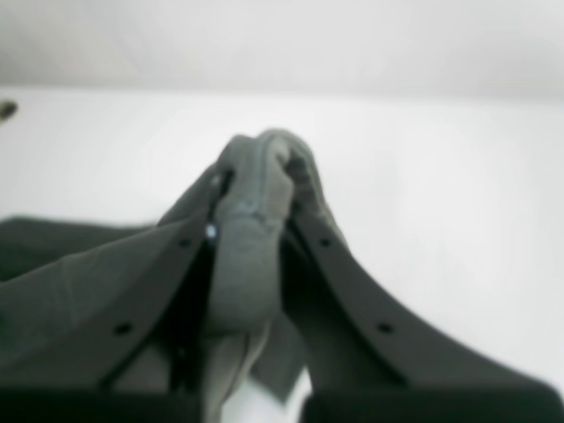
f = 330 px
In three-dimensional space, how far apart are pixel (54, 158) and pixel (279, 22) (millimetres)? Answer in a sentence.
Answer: The Euclidean distance from pixel (54, 158) to pixel (279, 22) measures 413 mm.
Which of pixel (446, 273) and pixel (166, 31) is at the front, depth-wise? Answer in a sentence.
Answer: Looking at pixel (446, 273) and pixel (166, 31), what sits nearer the lens is pixel (446, 273).
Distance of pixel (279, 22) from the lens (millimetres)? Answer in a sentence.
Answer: The z-distance from the camera to pixel (279, 22) is 463 mm.
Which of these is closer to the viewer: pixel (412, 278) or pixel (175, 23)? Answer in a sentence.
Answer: Of pixel (412, 278) and pixel (175, 23), the one in front from the camera's view is pixel (412, 278).
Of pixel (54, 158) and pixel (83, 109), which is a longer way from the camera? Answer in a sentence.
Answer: Between pixel (54, 158) and pixel (83, 109), the one lying at greater depth is pixel (83, 109).
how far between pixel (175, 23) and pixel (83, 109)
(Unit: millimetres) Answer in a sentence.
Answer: The distance of pixel (175, 23) from pixel (83, 109) is about 249 mm.
